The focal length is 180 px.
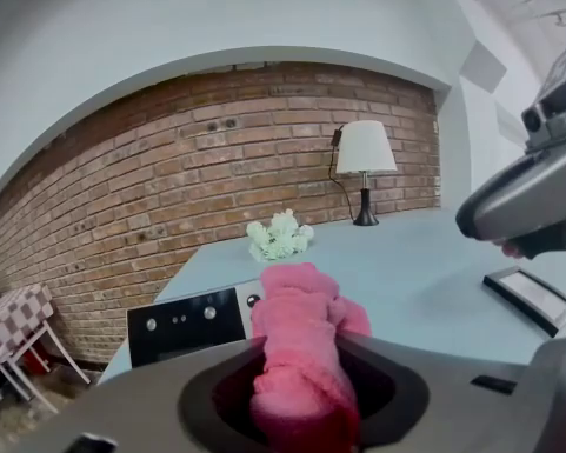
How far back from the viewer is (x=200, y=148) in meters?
0.611

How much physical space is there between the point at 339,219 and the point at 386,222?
0.196 metres

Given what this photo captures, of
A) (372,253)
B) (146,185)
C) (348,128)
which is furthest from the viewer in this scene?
(146,185)

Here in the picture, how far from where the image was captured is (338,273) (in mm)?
316

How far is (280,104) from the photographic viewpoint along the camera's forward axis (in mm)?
622

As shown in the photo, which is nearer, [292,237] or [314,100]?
[292,237]

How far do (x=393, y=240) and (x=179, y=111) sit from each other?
847mm

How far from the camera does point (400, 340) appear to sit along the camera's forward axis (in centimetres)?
14.8

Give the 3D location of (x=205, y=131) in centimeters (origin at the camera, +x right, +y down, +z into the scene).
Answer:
(-28.6, -35.8, 60.3)

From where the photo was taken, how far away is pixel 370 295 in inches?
9.31

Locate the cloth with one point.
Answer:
(300, 311)

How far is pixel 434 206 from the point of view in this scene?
0.807 meters

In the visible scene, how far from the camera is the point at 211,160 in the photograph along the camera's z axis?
626 mm

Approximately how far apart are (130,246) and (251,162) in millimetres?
617

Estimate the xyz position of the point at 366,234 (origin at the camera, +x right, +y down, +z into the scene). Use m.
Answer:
(0.256, 0.021, 0.512)

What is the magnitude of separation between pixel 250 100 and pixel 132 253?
779 millimetres

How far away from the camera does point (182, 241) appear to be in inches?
25.91

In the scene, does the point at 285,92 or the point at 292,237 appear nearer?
the point at 292,237
